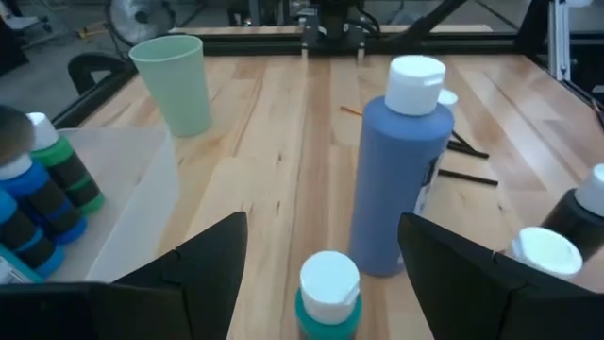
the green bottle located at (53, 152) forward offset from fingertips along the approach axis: 149 millimeters
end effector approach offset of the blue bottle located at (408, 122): 62 millimeters
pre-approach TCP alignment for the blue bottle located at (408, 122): right 44 millimeters, then up 26 millimeters
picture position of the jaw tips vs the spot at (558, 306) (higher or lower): higher
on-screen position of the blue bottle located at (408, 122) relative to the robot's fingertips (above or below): above
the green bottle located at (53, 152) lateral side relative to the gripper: left
